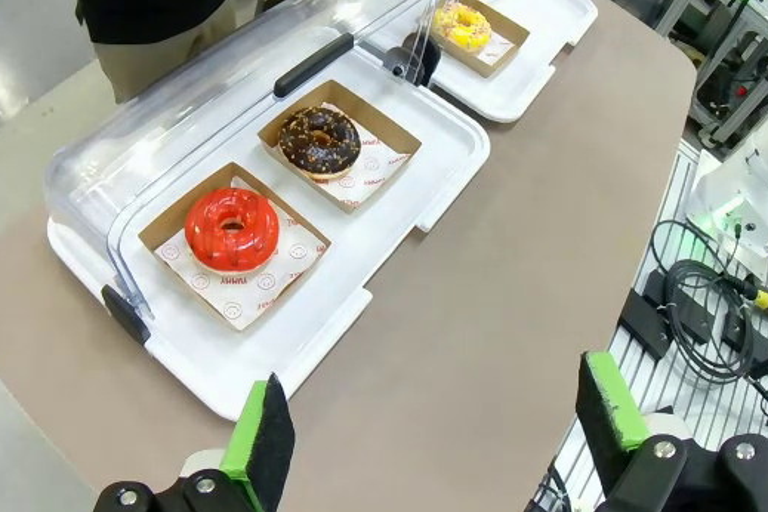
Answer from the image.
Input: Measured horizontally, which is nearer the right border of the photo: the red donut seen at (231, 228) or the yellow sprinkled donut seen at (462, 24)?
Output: the yellow sprinkled donut
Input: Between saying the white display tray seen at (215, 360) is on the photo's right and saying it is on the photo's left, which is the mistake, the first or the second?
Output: the first
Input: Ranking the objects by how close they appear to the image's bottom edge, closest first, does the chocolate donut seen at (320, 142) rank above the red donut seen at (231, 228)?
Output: no
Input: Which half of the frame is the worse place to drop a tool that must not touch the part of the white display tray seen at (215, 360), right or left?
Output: left
